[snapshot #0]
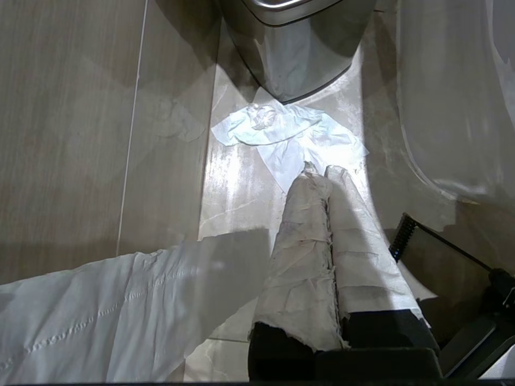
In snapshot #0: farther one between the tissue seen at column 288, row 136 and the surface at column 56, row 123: tissue seen at column 288, row 136
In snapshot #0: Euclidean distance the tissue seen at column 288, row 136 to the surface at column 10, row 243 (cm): 47
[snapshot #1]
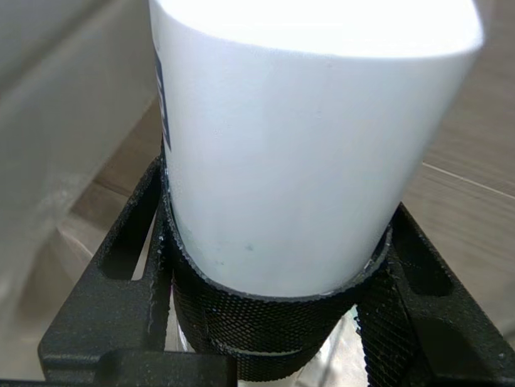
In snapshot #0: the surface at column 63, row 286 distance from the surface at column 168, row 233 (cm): 40
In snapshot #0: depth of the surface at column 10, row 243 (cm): 24
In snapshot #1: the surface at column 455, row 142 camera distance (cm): 29
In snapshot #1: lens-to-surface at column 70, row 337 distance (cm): 6
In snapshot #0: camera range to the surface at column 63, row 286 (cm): 11
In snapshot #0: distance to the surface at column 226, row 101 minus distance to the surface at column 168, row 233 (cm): 15
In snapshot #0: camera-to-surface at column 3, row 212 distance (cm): 23
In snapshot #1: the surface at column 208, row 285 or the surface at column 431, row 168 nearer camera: surface at column 208, row 285
